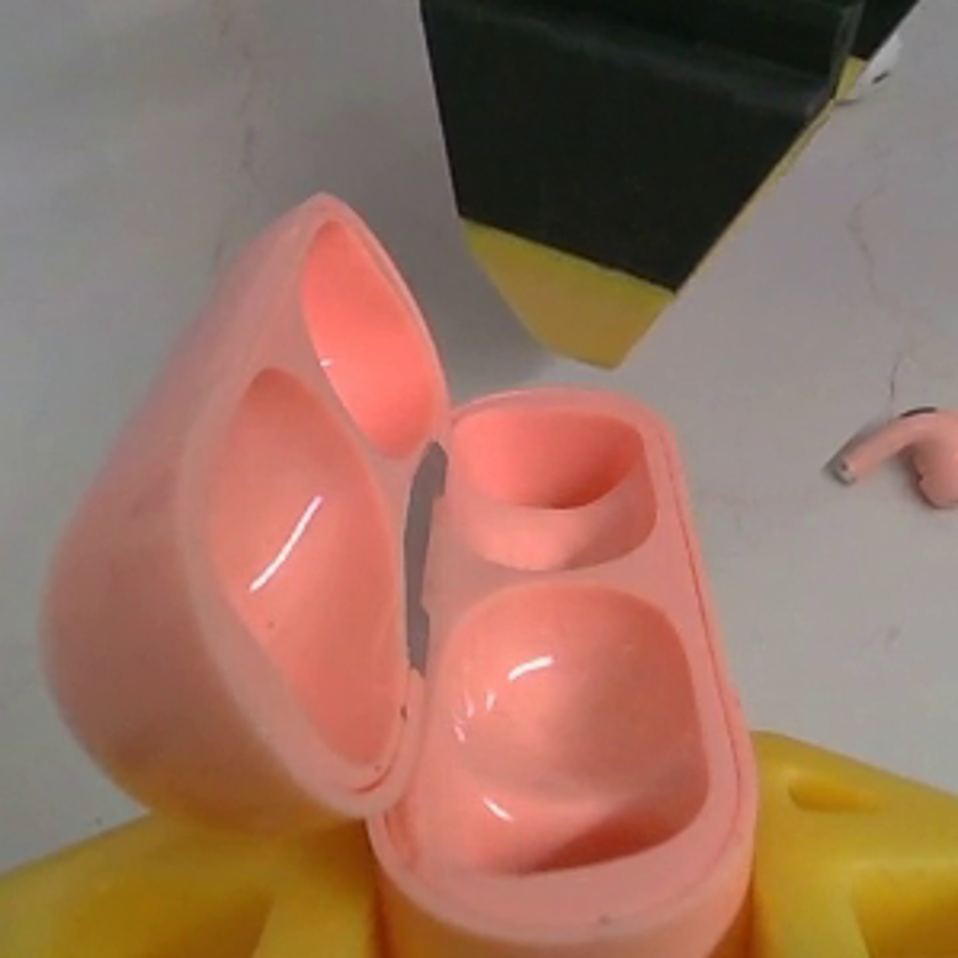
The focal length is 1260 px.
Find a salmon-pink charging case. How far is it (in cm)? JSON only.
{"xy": [552, 786], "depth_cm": 7.3}
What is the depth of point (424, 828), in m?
0.068
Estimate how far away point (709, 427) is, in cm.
28.6
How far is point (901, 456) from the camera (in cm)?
28.6
